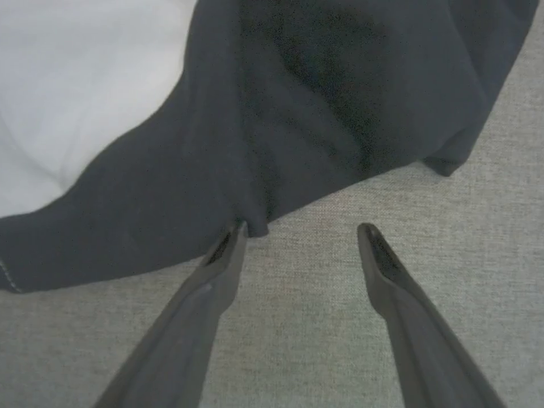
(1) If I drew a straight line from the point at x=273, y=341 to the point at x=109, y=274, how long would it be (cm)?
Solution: 7.2 centimeters
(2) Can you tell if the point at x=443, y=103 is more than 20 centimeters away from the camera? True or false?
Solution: false
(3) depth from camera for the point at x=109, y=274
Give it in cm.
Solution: 11.1 centimeters
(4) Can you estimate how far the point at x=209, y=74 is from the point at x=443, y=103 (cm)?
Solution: 8.6 centimeters
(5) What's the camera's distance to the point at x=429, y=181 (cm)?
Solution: 11.9 centimeters
